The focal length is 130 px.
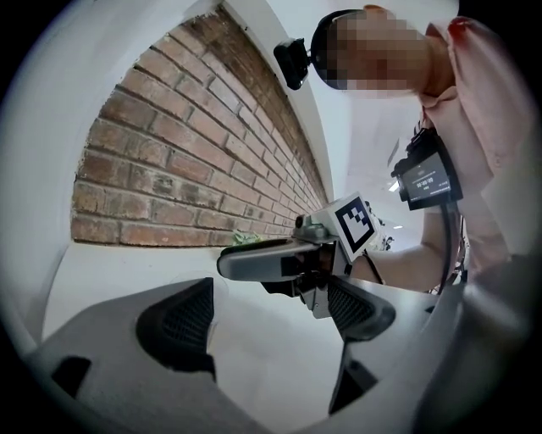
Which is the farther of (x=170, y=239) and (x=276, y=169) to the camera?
(x=276, y=169)

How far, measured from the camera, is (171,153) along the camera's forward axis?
222 millimetres

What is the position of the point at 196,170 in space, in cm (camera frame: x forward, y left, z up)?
(28.5, 18.4, 11.3)

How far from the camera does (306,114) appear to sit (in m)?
0.491

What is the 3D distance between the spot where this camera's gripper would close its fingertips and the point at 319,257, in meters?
0.046

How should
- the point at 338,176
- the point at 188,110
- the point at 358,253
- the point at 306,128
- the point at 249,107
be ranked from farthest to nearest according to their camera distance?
the point at 338,176 → the point at 306,128 → the point at 249,107 → the point at 188,110 → the point at 358,253

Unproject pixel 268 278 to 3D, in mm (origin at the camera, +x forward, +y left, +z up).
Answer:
(110, 2, -57)

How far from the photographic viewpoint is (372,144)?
227.6 cm

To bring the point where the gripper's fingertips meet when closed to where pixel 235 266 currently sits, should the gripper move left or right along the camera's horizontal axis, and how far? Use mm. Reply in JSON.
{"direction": "left", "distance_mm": 39}

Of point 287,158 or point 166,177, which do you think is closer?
point 166,177

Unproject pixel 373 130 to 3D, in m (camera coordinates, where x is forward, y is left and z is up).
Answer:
(1.893, -2.087, 1.751)

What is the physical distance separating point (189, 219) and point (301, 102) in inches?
24.33

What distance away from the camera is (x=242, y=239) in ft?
1.164

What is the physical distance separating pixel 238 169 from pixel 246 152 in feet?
0.222

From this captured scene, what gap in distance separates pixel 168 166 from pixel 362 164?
4.306 meters

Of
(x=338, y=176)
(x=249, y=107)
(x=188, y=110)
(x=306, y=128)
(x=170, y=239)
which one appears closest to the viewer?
(x=188, y=110)

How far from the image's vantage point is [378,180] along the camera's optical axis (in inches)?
123.86

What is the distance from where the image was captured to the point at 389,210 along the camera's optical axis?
11.059ft

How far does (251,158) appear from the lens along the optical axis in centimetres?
43.1

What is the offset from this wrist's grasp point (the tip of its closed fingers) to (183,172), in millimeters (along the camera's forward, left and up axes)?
(149, 212, 156)

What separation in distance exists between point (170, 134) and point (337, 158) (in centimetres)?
124.9

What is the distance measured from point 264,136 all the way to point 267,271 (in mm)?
491

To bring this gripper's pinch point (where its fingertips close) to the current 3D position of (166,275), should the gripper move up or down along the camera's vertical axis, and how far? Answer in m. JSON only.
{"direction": "down", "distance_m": 0.060}

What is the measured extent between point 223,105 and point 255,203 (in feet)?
1.175

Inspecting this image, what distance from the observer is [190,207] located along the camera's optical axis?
300mm

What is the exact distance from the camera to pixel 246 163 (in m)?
0.413

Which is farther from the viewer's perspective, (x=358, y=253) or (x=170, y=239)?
(x=170, y=239)
